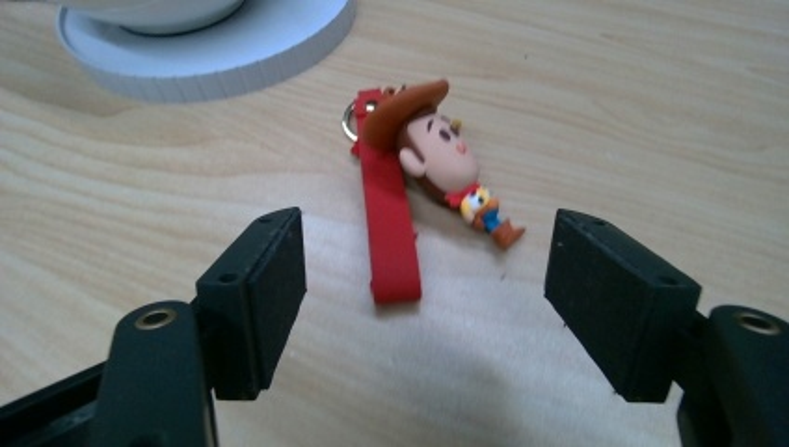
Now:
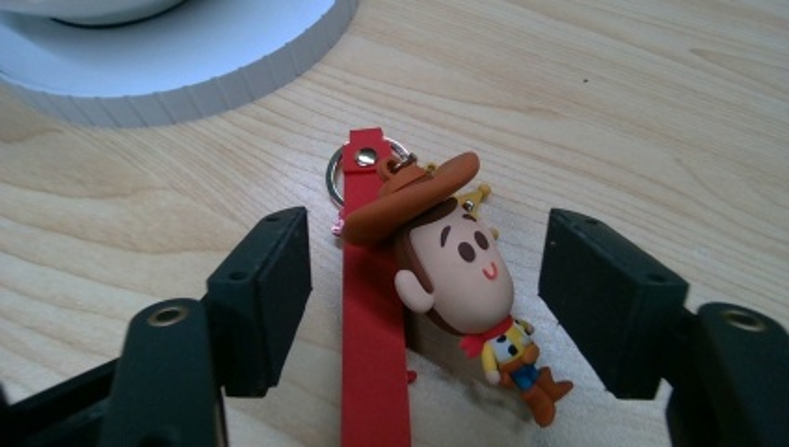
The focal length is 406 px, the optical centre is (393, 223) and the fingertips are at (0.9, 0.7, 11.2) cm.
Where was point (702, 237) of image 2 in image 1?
[612, 145]
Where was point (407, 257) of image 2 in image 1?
[406, 142]
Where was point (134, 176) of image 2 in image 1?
[200, 131]
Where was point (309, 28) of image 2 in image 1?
[323, 28]
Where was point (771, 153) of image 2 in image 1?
[658, 94]
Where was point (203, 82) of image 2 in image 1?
[250, 64]
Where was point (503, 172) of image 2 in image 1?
[469, 114]
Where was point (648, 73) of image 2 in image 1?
[570, 50]
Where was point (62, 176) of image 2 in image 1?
[146, 134]
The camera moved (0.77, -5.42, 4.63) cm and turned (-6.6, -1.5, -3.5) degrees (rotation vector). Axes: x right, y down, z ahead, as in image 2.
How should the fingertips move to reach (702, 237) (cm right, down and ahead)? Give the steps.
Same point in image 1: (612, 145)
Lens distortion: small
Without the rotation = (612, 145) rotated by (6.6, 1.5, 3.5) degrees = (638, 108)
Shift in y = 108 − 237 = -129 px
Pixels from centre = 108 − 223 = -115 px
Depth = (focal length × move down − pixels from centre × move ahead) / shift = (406 × (-5.42) − (-115) × 4.63) / (-129) = (-2200.52 − (-532.45)) / (-129) = -1668.07 / (-129) = 12.9 cm
Right of the camera = (x − centre x) × depth / focal length = (702 − 393) × 12.9 / 406 = 9.8 cm
Down from the camera = (y − centre y) × depth / focal length = (237 − 223) × 12.9 / 406 = 0.4 cm
Offset = (right, down, depth) − fingertips = (9.8, 0.4, 12.9) − (0.9, 0.7, 11.2) = (8.9, -0.3, 1.7) cm
Is that point where the fingertips would close? no
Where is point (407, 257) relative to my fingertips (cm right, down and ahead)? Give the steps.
Same point in image 1: (406, 142)
Lens distortion: small
Without the rotation = (406, 142) rotated by (6.6, 1.5, 3.5) degrees = (424, 93)
Shift in y = 93 − 257 = -164 px
Pixels from centre = 93 − 223 = -130 px
Depth = (focal length × move down − pixels from centre × move ahead) / shift = (406 × (-5.42) − (-130) × 4.63) / (-164) = (-2200.52 − (-601.9)) / (-164) = -1598.62 / (-164) = 9.7 cm
Right of the camera = (x − centre x) × depth / focal length = (407 − 393) × 9.7 / 406 = 0.3 cm
Down from the camera = (y − centre y) × depth / focal length = (257 − 223) × 9.7 / 406 = 0.8 cm
Offset = (right, down, depth) − fingertips = (0.3, 0.8, 9.7) − (0.9, 0.7, 11.2) = (-0.6, 0.1, -1.5) cm
Is that point where the fingertips would close? yes
